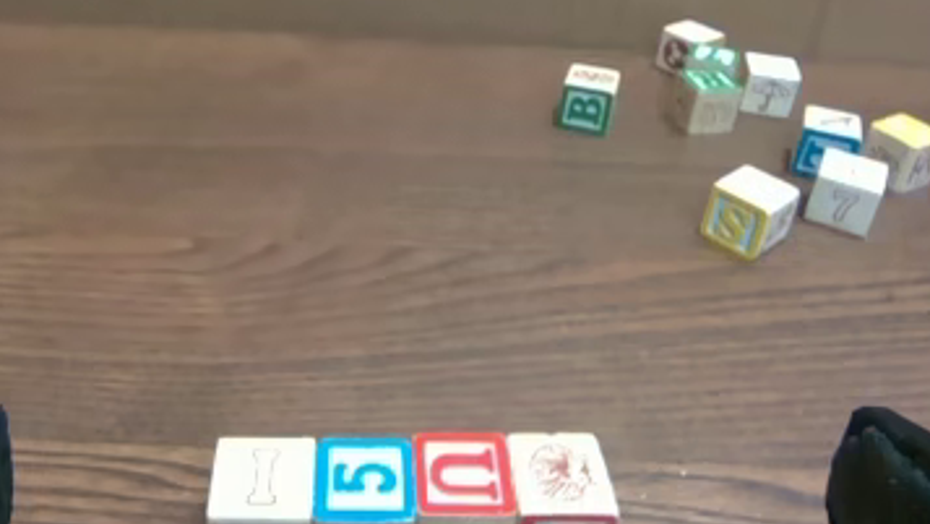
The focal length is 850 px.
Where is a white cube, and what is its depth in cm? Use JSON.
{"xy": [769, 71], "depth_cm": 52.8}
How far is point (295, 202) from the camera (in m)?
0.43
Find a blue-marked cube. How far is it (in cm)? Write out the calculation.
Location: (366, 465)
Opposite edges: (316, 510), (415, 510)
Size in pixels = 415 - 316 = 99 px
True size ≈ 2.9 cm
Distance from the camera = focal length × true size / size in pixels = 850 × 2.9 / 99 = 24.9 cm
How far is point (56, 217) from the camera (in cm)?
41.0
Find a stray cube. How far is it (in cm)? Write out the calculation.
Location: (561, 478)
Opposite edges: (519, 506), (615, 501)
Size in pixels = √((615 - 519)² + (506 - 501)²) = 96 px
True size ≈ 2.9 cm
Distance from the camera = focal length × true size / size in pixels = 850 × 2.9 / 96 = 25.7 cm
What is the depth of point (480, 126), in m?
0.51
